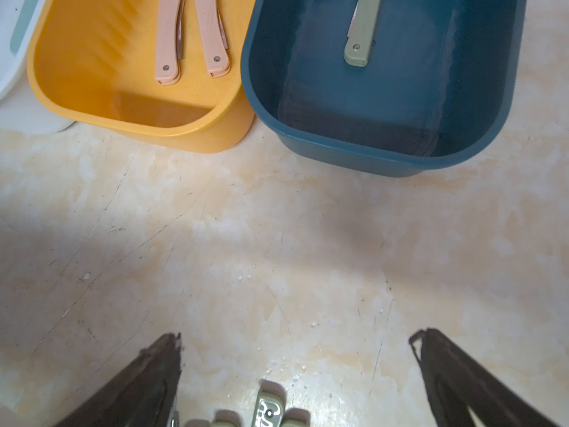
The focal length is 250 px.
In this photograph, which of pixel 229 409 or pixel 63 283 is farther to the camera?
pixel 63 283

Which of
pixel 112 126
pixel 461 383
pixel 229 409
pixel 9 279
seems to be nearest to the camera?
pixel 461 383

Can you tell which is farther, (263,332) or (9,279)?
(9,279)

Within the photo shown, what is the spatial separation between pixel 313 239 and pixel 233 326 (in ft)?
0.308

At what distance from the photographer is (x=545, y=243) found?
0.610 feet

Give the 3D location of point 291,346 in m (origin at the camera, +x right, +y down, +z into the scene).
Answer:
(0.006, 0.098, 0.200)

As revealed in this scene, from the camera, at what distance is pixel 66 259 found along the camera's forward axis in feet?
0.774

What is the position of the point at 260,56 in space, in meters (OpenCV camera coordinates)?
(-0.016, -0.103, 0.177)

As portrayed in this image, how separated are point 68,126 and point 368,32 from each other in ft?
0.979

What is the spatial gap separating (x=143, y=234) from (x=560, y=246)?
342 mm

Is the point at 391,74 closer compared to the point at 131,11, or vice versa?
the point at 391,74

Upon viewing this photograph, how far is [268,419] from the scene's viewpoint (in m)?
0.188

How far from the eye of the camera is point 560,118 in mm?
197

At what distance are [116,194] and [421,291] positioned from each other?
0.909 ft

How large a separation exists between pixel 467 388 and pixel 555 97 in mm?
258

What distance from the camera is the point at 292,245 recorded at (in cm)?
21.2

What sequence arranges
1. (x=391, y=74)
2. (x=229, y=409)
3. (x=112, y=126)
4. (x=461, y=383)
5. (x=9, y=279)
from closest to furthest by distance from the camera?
(x=461, y=383) → (x=112, y=126) → (x=229, y=409) → (x=391, y=74) → (x=9, y=279)

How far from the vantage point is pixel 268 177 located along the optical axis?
22.4 cm

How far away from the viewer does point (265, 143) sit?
0.229 meters

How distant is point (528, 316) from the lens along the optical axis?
181mm

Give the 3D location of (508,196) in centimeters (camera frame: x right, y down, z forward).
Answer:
(18.1, -1.3, 19.5)

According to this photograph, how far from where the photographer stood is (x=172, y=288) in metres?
0.219

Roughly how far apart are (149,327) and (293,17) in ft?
0.915
